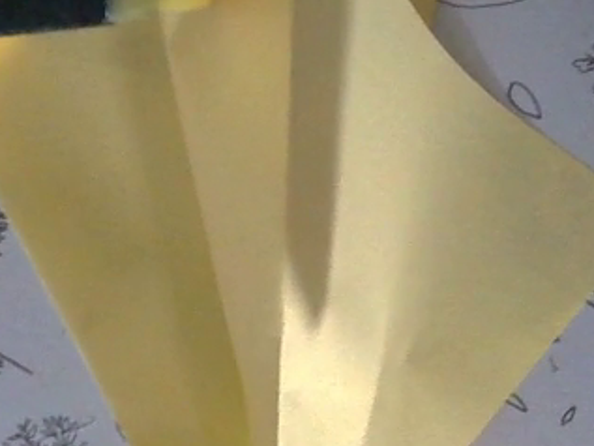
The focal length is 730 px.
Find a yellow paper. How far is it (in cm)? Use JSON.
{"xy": [310, 252], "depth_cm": 12.0}
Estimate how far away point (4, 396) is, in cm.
13.6
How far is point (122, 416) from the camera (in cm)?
13.1
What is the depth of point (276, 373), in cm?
12.2
